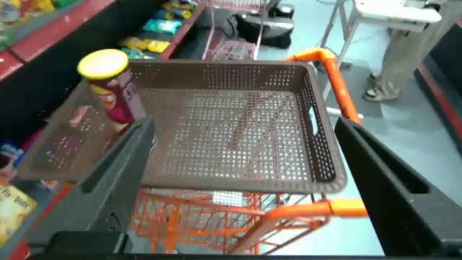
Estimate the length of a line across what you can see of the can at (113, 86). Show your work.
True span ≈ 6.3 cm
Endpoints: (95, 93), (134, 80)
Span in the image = √((134 - 95)² + (93 - 80)²) = 41 px
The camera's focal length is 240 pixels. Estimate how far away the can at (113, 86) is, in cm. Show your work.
Depth = focal length · true span / span in the image = 240 · 6.3 / 41 = 36.9 cm
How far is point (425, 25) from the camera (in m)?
1.22
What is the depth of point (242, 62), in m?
0.57
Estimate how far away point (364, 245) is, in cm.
115.4
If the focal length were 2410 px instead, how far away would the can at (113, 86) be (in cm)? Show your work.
Depth = focal length · true span / span in the image = 2410 · 6.3 / 41 = 370.3 cm
